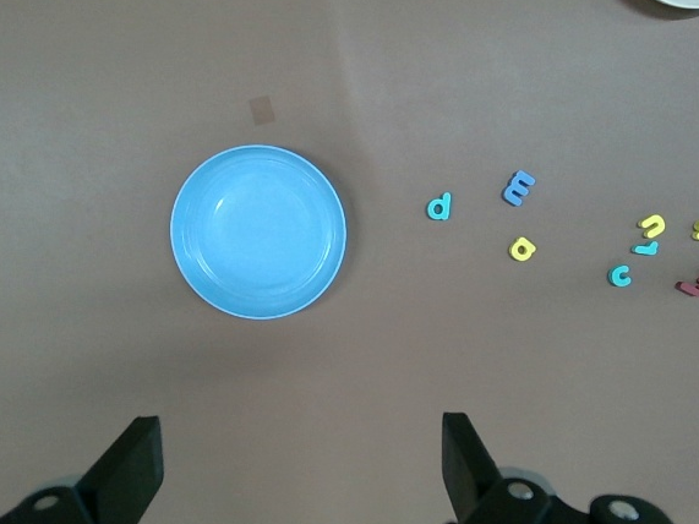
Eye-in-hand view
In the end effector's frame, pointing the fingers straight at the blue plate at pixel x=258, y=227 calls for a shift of 7.8 cm left and 4.8 cm up.
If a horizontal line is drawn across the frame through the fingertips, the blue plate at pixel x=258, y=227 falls above it.
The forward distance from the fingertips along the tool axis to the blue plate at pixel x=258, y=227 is 39.5 cm.
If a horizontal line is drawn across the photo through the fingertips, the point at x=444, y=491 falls below it.
